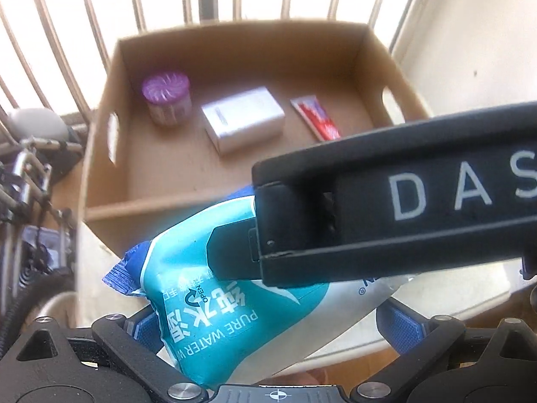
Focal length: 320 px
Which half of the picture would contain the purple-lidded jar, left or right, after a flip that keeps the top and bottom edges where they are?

Right.

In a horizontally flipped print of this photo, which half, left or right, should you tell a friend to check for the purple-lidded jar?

Right.

